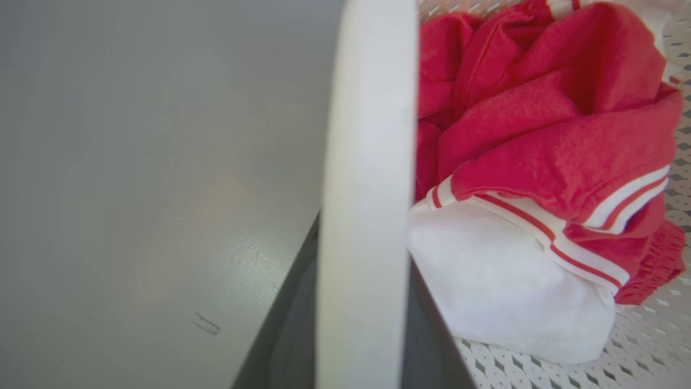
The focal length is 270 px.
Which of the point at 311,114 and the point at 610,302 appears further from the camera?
the point at 311,114

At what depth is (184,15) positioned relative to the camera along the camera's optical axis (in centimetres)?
18.0

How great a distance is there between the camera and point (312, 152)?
0.694 ft

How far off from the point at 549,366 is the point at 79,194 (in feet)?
1.101

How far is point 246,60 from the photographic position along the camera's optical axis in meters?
0.194

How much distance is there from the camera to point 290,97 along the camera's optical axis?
20.4cm

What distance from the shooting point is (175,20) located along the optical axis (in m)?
0.180

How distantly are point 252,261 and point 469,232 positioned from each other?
6.50 inches

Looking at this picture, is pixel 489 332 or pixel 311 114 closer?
pixel 489 332

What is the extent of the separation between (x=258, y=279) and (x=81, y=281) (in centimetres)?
14.1

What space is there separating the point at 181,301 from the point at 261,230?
0.086 meters

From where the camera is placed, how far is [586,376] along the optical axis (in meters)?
0.132

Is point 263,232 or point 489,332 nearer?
point 489,332

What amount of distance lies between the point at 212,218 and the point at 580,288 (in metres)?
0.247

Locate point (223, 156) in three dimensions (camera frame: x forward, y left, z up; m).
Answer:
(0.205, 0.095, 0.023)

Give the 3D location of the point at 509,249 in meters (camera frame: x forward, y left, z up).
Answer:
(0.139, -0.088, -0.034)

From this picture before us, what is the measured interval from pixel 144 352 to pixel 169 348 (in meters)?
0.023

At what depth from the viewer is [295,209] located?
217mm

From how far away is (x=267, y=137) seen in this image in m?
0.208

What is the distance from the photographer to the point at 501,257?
0.457 ft

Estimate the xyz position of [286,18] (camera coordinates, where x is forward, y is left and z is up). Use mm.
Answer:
(192, 43, 124)
